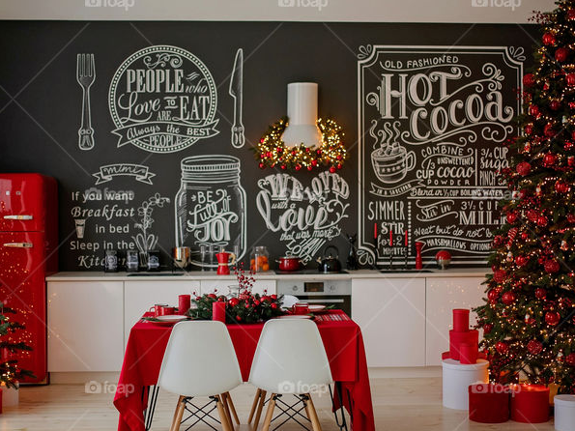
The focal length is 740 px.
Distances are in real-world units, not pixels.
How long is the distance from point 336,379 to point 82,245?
3235mm

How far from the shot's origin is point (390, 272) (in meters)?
6.32

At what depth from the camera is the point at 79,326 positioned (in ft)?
19.4

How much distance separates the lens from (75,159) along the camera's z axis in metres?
6.43

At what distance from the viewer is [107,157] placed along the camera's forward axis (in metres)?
6.44

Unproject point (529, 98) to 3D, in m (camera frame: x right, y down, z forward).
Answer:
(1.68, -0.82, 5.11)

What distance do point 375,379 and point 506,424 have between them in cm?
147

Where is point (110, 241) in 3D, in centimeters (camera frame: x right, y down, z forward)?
(-155, 22, 643)

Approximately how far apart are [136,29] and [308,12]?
152cm

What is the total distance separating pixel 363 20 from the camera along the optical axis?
6.54m

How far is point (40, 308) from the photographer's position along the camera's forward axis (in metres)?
5.84

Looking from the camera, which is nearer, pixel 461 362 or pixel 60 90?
pixel 461 362

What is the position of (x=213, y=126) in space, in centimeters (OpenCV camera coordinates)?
(-66, -79, 649)

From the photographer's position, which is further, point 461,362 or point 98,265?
point 98,265

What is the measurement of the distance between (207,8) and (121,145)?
1.42m

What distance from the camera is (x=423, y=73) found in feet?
21.6

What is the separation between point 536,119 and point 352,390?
2.29 metres

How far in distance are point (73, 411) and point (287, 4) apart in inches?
149

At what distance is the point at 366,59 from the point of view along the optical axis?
657 cm

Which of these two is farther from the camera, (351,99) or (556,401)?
(351,99)

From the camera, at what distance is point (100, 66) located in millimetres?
6442
